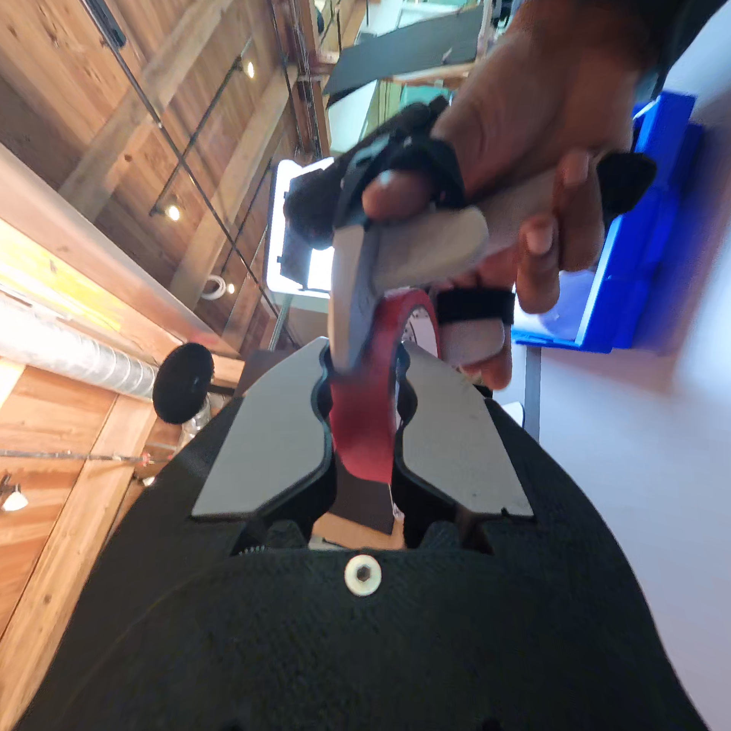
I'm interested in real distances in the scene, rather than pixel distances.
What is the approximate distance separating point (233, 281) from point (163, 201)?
148.9 centimetres

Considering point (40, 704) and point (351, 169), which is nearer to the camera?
point (40, 704)

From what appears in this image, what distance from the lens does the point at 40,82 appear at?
1.93m

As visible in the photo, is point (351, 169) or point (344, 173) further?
point (344, 173)

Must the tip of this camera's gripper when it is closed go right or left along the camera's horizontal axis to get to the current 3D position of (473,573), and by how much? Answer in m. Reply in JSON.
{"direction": "right", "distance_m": 0.018}

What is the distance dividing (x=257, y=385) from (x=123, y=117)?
3490mm

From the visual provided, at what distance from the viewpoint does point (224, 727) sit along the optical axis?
3.6cm

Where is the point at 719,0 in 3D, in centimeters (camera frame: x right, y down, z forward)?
(14.2, -14.6, 12.3)

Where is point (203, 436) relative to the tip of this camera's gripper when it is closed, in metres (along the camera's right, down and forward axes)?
(-0.042, 0.028, -0.064)

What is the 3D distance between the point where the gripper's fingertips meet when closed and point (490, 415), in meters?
0.07

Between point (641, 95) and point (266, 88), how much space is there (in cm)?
569.3

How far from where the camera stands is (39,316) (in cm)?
151.4

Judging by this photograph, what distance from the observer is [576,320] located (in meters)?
0.32

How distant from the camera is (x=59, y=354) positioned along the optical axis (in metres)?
1.60

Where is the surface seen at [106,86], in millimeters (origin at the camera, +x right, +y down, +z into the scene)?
(-1946, -2092, 2300)

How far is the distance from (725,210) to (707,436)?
16.3 centimetres

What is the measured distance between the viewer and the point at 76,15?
2023mm

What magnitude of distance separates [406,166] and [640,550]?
12.34 inches

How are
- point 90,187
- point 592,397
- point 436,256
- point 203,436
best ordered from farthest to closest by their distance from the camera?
1. point 90,187
2. point 592,397
3. point 436,256
4. point 203,436

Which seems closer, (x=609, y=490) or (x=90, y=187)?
(x=609, y=490)

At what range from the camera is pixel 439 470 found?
0.236ft

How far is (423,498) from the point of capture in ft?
0.23

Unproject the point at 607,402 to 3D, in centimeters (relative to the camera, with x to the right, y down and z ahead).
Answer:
(23.7, 3.6, 30.0)

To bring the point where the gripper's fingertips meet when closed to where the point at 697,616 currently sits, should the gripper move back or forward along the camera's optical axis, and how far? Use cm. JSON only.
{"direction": "forward", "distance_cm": 4.3}

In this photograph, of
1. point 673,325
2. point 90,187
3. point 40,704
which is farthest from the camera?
point 90,187

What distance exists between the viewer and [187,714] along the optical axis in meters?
0.04

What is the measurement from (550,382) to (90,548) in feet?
11.86
